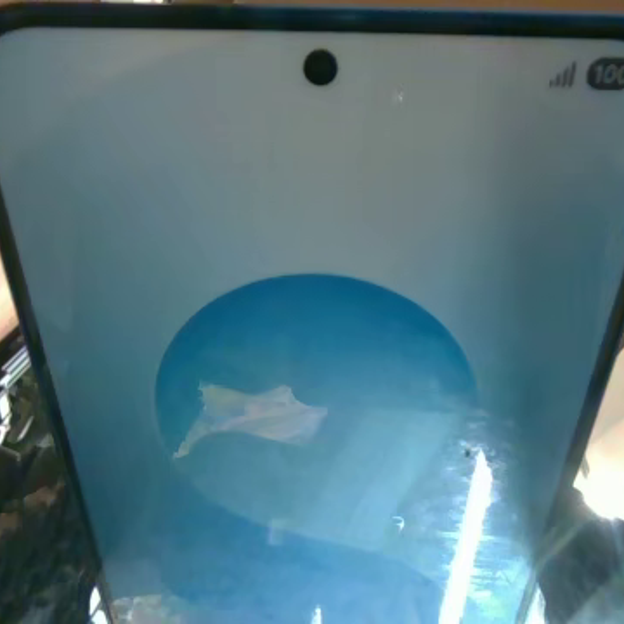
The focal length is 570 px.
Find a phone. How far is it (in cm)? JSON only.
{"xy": [325, 200], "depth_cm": 6.5}
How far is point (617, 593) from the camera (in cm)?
7.2
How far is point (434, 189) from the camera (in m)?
0.064
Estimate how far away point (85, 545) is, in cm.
8.7
